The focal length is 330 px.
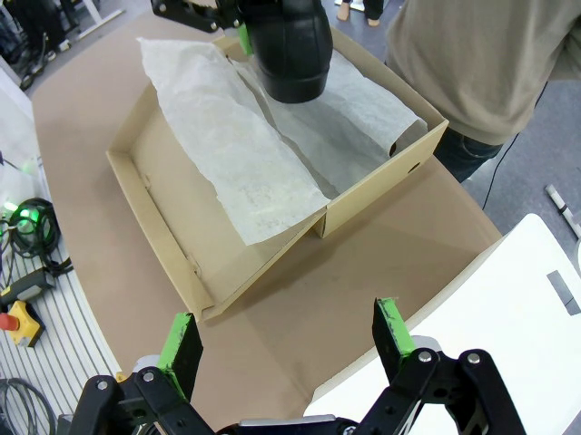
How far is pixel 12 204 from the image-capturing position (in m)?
0.580

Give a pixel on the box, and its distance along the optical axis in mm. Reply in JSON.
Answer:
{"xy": [164, 227], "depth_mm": 471}

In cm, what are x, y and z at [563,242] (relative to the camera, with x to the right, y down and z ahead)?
(142.1, 9.5, 129.1)

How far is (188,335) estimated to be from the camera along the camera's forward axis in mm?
123

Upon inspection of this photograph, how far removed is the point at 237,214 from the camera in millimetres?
354

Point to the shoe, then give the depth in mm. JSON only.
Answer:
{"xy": [290, 46], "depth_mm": 221}

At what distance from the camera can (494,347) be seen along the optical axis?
0.380m

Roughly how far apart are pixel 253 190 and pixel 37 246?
0.599m

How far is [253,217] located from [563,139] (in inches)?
84.48

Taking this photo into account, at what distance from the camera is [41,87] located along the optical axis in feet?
2.084

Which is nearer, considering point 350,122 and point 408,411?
point 408,411

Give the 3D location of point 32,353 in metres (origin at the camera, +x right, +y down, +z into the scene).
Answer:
(-0.592, 0.297, 0.537)

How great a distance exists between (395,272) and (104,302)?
0.441 metres

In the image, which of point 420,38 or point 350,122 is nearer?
point 350,122

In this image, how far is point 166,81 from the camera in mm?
374

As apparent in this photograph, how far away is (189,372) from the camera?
0.115 metres

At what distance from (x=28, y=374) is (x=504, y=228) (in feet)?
6.101

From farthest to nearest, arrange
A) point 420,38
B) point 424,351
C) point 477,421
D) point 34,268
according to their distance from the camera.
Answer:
point 34,268 → point 420,38 → point 424,351 → point 477,421

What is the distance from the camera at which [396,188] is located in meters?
0.483
